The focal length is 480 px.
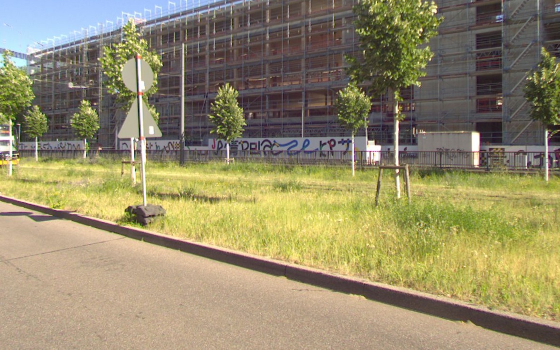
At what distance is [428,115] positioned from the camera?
46.3 m

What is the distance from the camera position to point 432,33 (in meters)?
10.3

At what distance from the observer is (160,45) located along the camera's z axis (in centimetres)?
7562

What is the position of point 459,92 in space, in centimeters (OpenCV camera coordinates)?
(1638, -739, 4440)

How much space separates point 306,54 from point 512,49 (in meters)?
20.7

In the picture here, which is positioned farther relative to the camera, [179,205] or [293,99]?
[293,99]

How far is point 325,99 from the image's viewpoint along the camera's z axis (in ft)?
194

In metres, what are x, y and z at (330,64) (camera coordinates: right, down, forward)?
(6.21, -13.13, 58.29)

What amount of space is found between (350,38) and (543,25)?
19132mm

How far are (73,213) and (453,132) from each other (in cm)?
3479

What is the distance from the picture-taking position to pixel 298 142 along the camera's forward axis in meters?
47.1

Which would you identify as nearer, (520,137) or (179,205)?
(179,205)

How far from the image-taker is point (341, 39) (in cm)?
5179

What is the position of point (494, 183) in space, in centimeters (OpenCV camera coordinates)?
(868, 32, 2008)

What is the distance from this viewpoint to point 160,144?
66.2m

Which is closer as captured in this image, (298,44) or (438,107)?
(438,107)

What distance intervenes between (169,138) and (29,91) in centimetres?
4660

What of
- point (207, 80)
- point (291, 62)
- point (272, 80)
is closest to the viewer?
point (291, 62)

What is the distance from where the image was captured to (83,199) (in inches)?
474

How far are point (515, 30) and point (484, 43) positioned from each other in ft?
17.7

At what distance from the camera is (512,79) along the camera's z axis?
41.7 metres

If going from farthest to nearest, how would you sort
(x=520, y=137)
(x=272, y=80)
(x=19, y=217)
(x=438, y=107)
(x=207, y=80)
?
(x=272, y=80), (x=207, y=80), (x=438, y=107), (x=520, y=137), (x=19, y=217)

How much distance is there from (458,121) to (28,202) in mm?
38589
